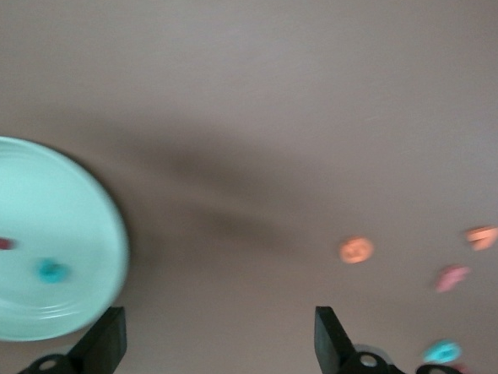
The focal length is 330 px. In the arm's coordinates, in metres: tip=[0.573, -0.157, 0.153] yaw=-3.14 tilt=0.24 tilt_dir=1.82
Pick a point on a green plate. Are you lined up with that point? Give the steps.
Green plate: at (48, 243)
Spot straight below the gripper: (220, 203)
Error right in the image ≈ -0.165 m
Error up in the image ≈ -0.032 m
Image right, in the arm's axes = (cos(yaw), sin(yaw)) = (cos(-3.14), sin(-3.14)) = (-1.000, -0.002)
Image up, in the arm's axes = (-sin(yaw), cos(yaw)) = (0.002, -1.000)
Move = error right × image right + error up × image up = -0.165 × (-1.000, -0.002) + (-0.032) × (0.002, -1.000) = (0.165, 0.032) m
Target = tip + move = (0.573, -0.157) + (0.165, 0.032) = (0.738, -0.125) m
Length of the move = √(0.165² + 0.032²) = 0.168 m
Lined up (within 0.02 m)? 0.168 ≥ 0.02, so no
